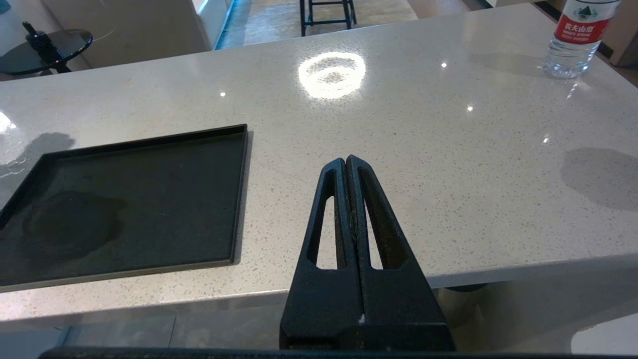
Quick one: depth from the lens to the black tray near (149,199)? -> 45.5 cm.
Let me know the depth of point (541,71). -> 53.7 cm.
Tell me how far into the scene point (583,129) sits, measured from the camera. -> 44.1 cm.
